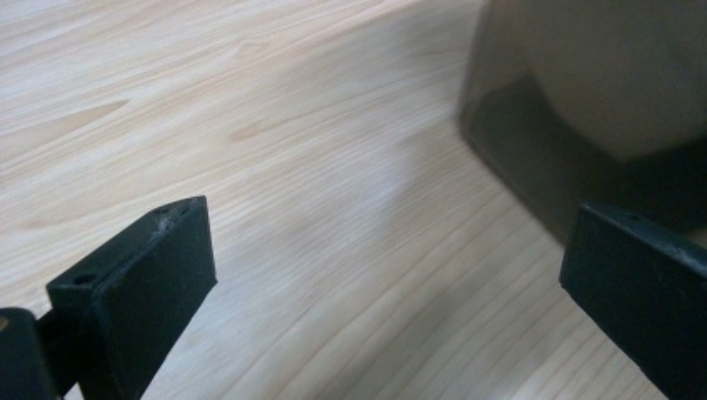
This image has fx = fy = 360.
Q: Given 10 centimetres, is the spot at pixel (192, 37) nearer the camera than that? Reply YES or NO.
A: NO.
